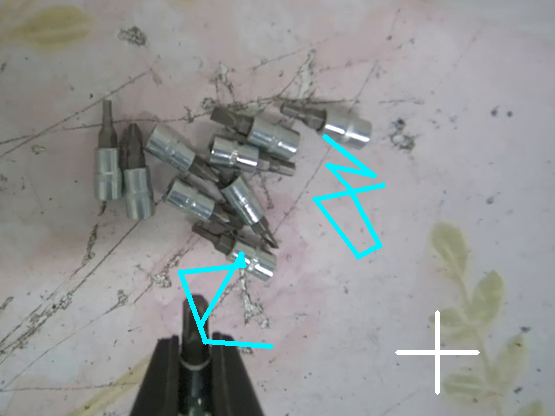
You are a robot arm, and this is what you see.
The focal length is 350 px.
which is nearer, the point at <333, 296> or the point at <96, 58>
point at <96, 58>
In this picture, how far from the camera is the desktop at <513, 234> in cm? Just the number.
18.0
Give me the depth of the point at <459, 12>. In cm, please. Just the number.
14.4
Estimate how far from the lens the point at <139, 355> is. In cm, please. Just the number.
14.8
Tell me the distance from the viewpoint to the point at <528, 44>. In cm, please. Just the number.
15.7
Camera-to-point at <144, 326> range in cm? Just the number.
14.5
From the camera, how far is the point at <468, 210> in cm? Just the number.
17.1
